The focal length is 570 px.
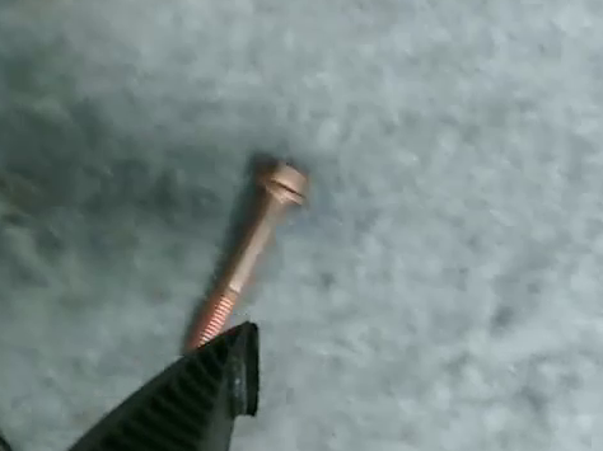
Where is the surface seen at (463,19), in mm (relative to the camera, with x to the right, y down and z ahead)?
(54, -69, 194)

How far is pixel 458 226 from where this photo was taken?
0.631 feet

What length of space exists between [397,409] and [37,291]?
5.02 inches

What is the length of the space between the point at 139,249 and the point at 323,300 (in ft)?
0.212

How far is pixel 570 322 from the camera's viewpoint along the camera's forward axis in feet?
0.627

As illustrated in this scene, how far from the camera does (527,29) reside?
194mm

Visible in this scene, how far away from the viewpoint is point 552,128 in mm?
193

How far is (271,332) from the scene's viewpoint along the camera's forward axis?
0.192 m

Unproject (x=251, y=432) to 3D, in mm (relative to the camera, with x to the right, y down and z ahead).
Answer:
(-17, 69, 191)

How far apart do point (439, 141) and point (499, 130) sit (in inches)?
0.80

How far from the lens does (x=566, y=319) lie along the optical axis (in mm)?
191

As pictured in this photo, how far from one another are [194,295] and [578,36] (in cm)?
15.5

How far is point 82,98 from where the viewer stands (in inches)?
7.71

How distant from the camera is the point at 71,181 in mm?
195

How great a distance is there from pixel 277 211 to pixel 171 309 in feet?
0.161

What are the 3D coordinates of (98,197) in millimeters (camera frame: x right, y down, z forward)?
(-69, -9, 195)

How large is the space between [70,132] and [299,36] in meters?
0.084

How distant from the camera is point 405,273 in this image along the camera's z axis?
192 mm
